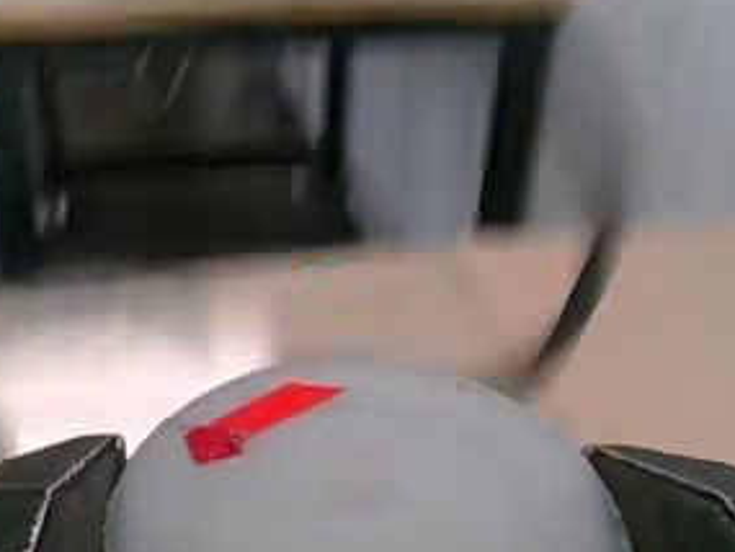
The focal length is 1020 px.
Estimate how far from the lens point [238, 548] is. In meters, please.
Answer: Point [238, 548] sits about 0.087 m away.
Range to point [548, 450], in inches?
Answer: 4.0 in from the camera.
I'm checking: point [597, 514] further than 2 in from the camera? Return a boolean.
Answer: True
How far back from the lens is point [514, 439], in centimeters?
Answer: About 10.3 cm from the camera.
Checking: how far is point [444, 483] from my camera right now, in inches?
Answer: It's about 3.8 in away.
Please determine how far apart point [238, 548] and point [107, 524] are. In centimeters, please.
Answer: 1.3 cm or so.
